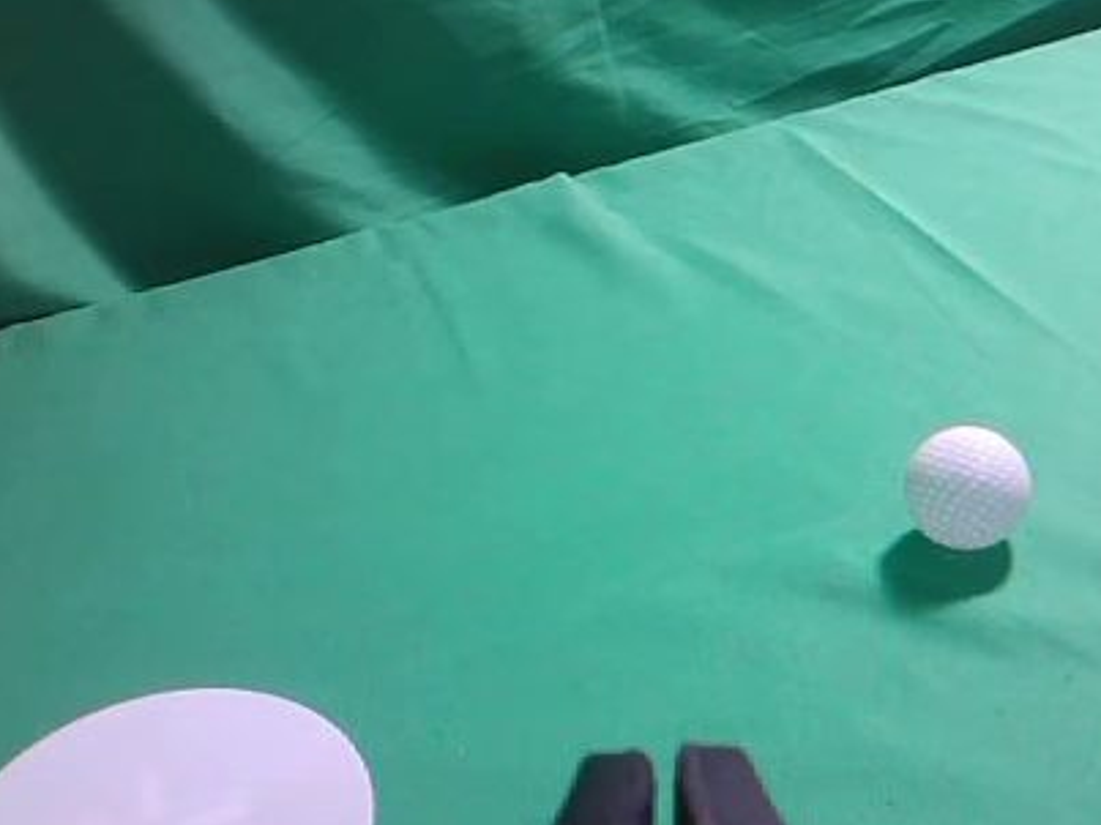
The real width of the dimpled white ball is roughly thirty-nine millimetres.
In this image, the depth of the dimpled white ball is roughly four hundred twenty-one millimetres.
